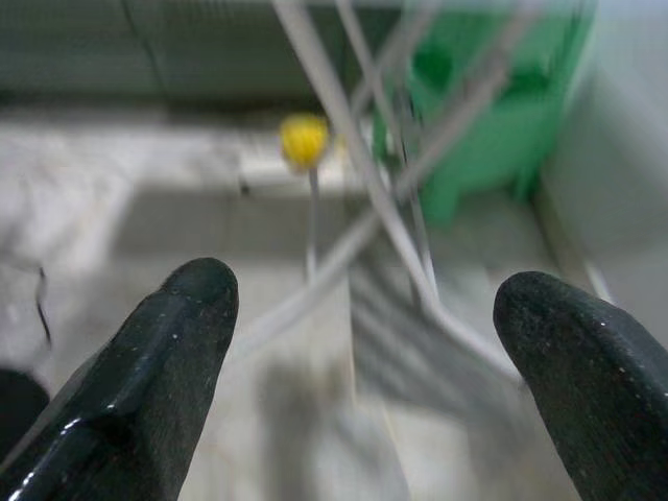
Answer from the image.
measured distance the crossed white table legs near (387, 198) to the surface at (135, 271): 25.0 inches
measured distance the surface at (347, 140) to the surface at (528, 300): 16.5 inches
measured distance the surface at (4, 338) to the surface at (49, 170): 19.4 inches
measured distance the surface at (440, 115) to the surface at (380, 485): 23.0 inches
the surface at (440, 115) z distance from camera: 20.2 inches
